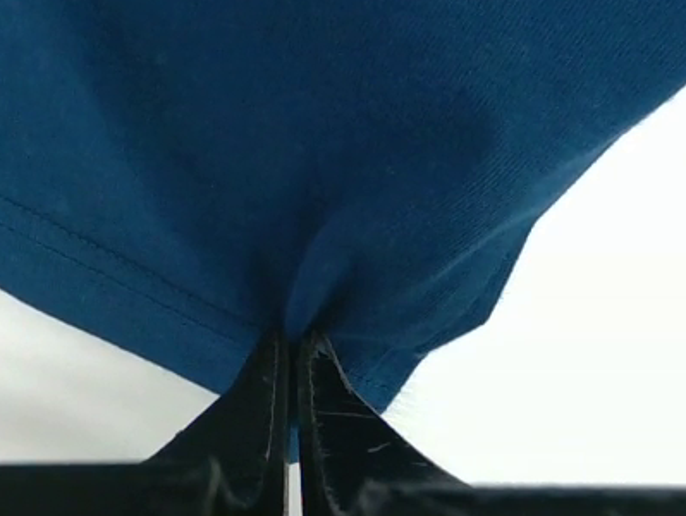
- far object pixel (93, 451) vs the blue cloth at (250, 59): pixel (93, 451)
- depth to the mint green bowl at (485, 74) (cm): mint green bowl not found
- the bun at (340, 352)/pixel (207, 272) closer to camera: bun not visible
